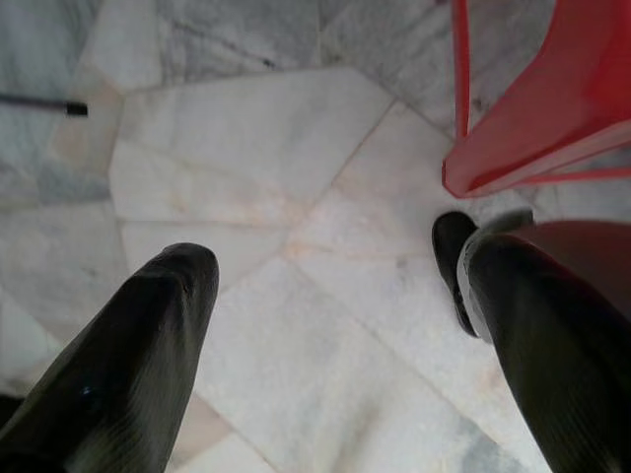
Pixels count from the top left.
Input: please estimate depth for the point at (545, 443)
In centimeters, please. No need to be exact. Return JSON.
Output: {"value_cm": 7}
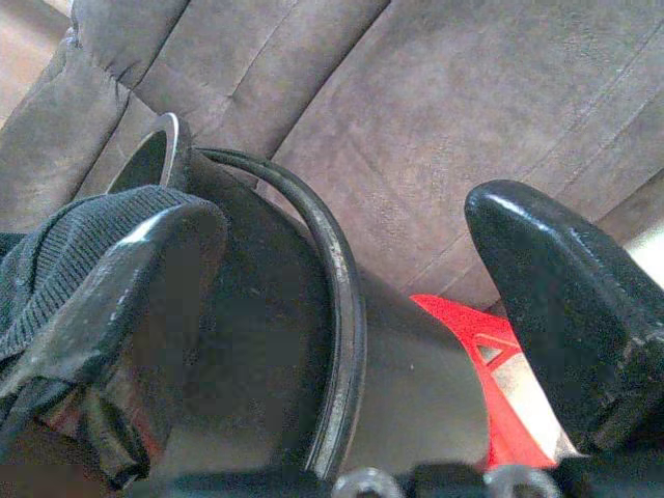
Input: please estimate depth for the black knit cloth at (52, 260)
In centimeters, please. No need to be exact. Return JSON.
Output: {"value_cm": 11}
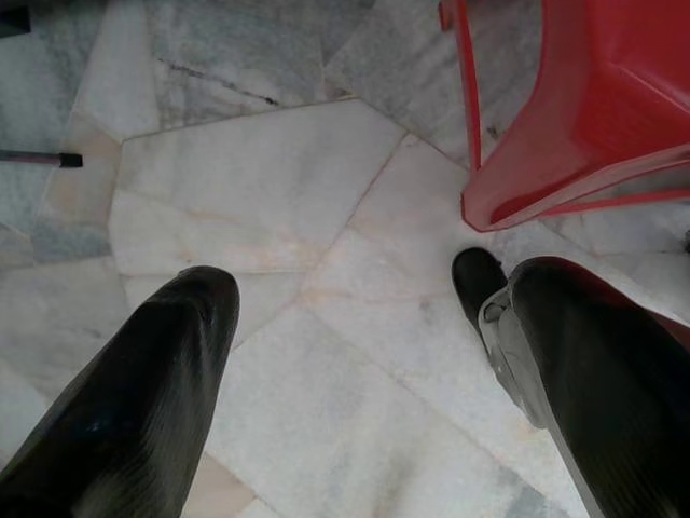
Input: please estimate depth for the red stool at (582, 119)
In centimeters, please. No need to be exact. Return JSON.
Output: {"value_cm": 21}
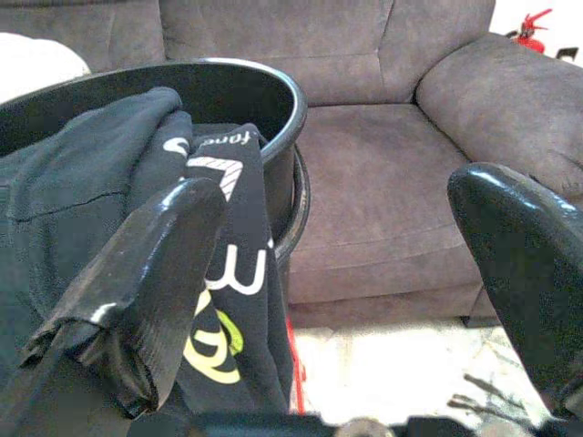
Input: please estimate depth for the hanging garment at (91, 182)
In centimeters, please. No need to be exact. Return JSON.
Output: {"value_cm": 18}
